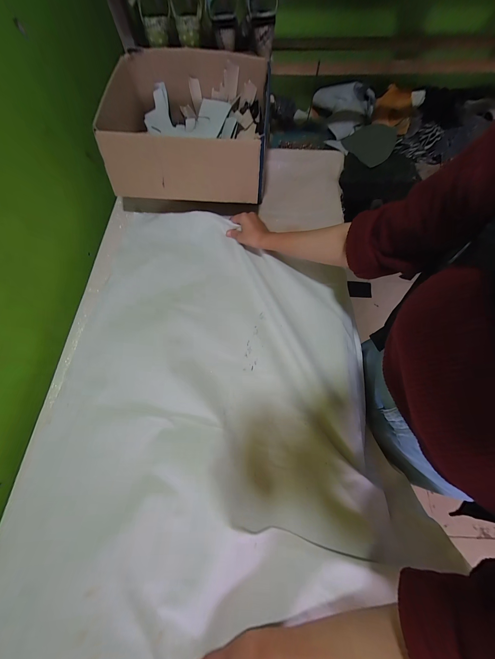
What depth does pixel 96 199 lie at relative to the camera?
62.5cm

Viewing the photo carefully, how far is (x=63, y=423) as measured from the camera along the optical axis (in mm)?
435

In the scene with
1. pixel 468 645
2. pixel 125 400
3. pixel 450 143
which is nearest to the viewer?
pixel 468 645

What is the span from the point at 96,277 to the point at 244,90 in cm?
59.8

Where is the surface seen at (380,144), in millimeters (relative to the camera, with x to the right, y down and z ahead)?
(723, -1002, 1277)

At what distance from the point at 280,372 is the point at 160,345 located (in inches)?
10.05

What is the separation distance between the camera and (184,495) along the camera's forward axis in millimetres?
394

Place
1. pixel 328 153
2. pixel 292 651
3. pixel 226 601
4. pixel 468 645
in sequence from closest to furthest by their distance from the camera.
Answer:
pixel 468 645, pixel 292 651, pixel 226 601, pixel 328 153

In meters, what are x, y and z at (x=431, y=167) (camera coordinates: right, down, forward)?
(0.632, -0.558, 0.810)

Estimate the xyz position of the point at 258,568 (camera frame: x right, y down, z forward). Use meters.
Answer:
(0.016, 0.350, 0.346)

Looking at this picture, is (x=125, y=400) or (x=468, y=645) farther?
(x=125, y=400)

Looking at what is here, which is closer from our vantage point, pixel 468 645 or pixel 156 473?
pixel 468 645

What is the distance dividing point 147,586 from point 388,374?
47.3 centimetres

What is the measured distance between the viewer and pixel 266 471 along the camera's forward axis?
1.321 ft

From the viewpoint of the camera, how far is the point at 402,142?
831mm

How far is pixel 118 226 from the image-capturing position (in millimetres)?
612

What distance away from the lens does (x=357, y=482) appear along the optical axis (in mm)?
383

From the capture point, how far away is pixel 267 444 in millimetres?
419

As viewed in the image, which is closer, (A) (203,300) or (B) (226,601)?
(B) (226,601)

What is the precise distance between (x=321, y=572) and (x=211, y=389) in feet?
1.039

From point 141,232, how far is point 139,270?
11.1 cm

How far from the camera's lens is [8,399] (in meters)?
0.432

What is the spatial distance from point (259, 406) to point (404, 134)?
1.049 metres
